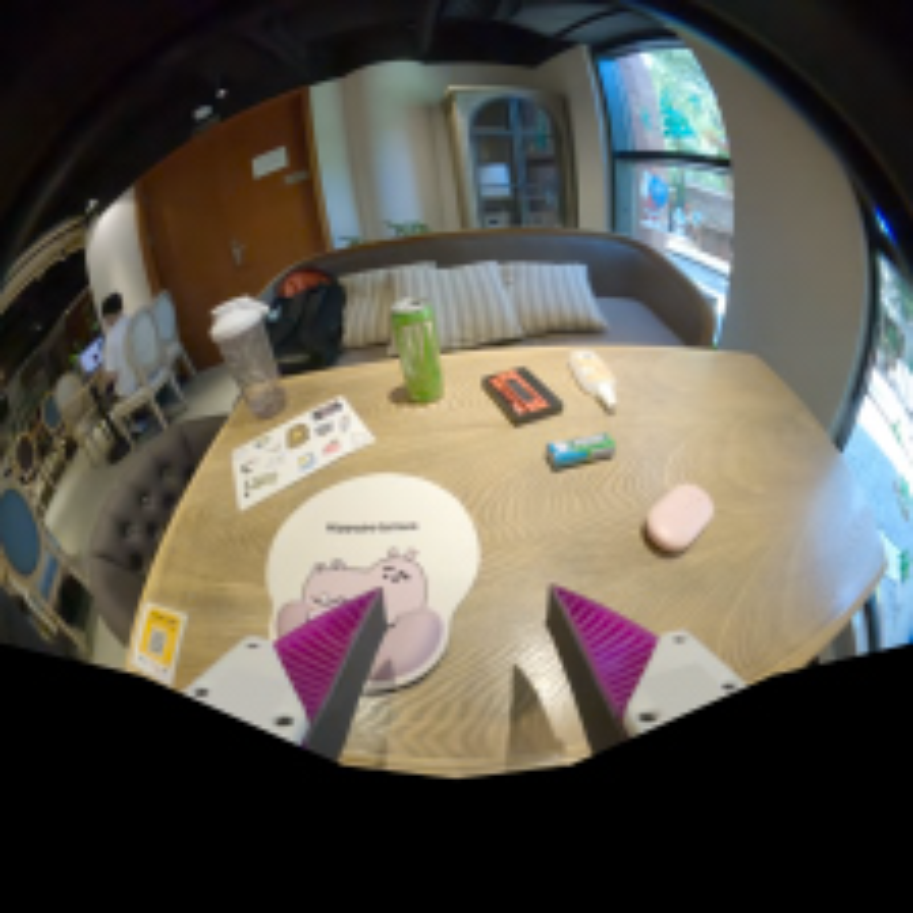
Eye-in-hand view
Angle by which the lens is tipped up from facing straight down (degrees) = 47
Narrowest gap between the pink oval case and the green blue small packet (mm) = 90
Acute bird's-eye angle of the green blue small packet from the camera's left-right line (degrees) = 7
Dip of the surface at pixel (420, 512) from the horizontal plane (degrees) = 1
